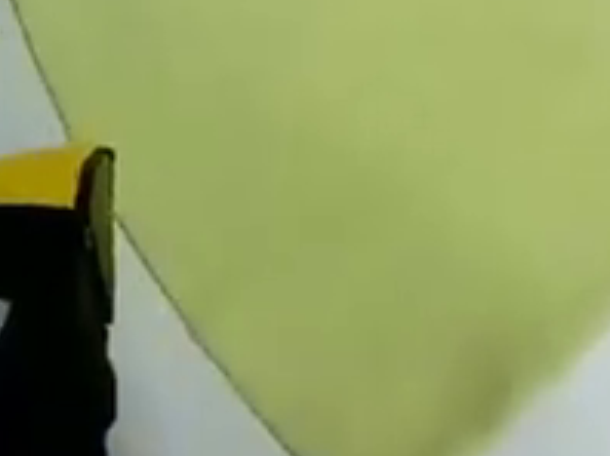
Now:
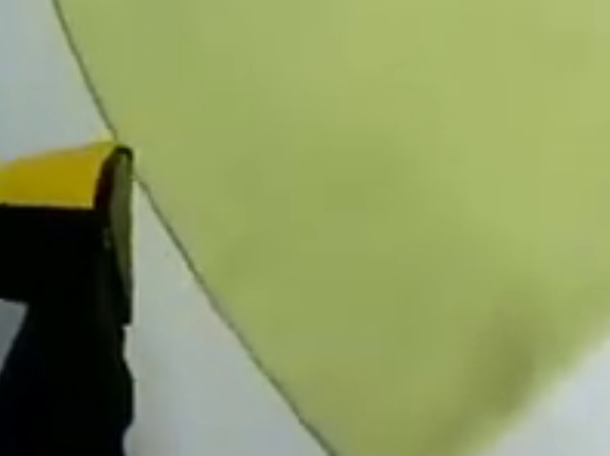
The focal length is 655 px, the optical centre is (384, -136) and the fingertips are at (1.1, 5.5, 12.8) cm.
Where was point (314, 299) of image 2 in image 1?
[291, 323]
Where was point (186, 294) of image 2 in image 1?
[163, 320]
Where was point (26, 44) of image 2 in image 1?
out of view
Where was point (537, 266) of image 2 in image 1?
[524, 274]
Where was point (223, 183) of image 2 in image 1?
[196, 209]
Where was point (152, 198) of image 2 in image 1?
[126, 224]
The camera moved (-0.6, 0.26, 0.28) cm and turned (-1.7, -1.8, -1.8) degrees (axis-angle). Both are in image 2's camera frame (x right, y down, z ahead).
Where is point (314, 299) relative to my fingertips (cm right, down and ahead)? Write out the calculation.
Match in image 1: (291, 323)
Lens distortion: too large to triangulate
Depth ≈ 13.8 cm
Right of the camera ≈ -1.8 cm
Down from the camera ≈ 11.0 cm
Offset = (right, down, depth) − fingertips = (-1.8, 11.0, 13.8) − (1.1, 5.5, 12.8) = (-2.9, 5.5, 1.0) cm
Is that point where the fingertips would close? no
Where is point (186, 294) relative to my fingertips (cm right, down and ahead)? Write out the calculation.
Match in image 1: (163, 320)
Lens distortion: too large to triangulate
Depth ≈ 13.4 cm
Right of the camera ≈ -5.0 cm
Down from the camera ≈ 10.9 cm
Offset = (right, down, depth) − fingertips = (-5.0, 10.9, 13.4) − (1.1, 5.5, 12.8) = (-6.1, 5.4, 0.6) cm
Is that point where the fingertips would close? no
